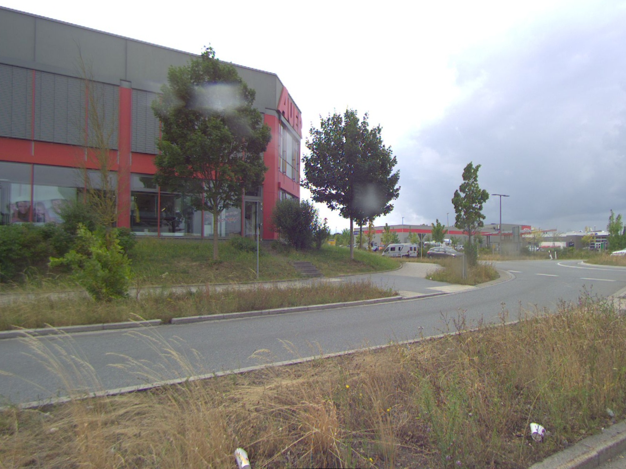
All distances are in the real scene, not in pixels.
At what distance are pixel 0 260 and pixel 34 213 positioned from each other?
9.14 metres

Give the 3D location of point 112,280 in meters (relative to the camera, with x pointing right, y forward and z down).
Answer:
(-4.47, 8.82, 1.00)

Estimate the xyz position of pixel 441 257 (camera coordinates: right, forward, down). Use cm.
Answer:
(946, 2780, 162)

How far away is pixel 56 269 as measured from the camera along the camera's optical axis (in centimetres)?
1409

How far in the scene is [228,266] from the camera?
1678 centimetres

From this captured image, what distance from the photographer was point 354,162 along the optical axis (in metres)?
19.1

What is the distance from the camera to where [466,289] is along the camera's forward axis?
1285 cm

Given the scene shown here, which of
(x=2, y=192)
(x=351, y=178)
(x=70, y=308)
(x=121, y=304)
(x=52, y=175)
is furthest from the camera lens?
(x=52, y=175)

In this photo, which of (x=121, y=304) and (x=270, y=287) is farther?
(x=270, y=287)

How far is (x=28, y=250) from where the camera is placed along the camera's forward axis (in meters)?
13.0

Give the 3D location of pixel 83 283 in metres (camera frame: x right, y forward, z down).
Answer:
(-4.95, 8.54, 1.02)

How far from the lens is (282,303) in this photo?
971cm

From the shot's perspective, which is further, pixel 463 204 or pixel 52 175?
pixel 52 175

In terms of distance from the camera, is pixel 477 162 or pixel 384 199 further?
pixel 477 162

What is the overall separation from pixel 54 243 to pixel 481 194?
21.0 meters

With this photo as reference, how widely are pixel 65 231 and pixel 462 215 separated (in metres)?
19.9

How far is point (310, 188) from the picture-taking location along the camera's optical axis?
2052cm

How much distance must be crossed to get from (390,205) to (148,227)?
14928 mm

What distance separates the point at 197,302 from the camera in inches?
348

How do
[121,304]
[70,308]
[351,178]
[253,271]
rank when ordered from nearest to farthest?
[70,308] < [121,304] < [253,271] < [351,178]

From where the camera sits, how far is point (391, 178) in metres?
20.4

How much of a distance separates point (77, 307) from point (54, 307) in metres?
1.11

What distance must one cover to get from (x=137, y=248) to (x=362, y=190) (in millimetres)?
10988
